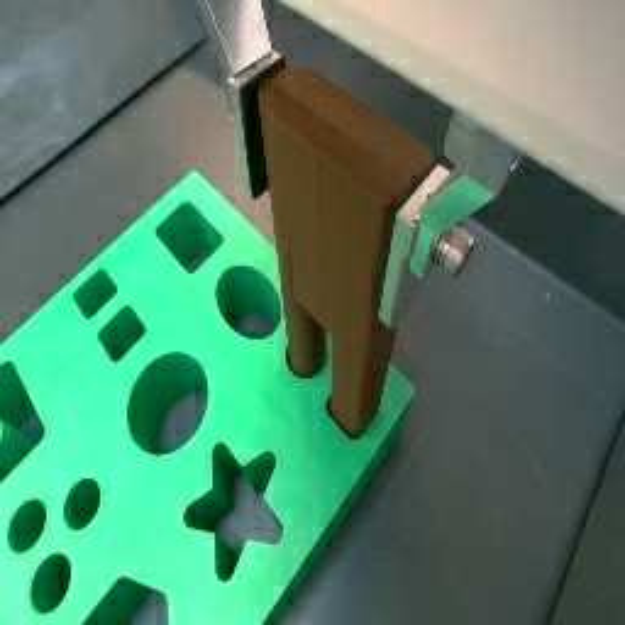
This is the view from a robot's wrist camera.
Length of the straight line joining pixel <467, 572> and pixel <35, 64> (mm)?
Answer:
I get 536 mm.
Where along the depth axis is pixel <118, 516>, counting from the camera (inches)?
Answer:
It's roughly 8.4 in from the lens.
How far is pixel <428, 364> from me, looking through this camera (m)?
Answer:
The camera is 0.293 m from pixel <428, 364>.
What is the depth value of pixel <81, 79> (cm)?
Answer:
Close to 42.7 cm.
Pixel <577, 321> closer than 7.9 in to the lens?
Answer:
No.
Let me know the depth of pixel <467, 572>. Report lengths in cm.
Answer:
Around 23.5 cm.
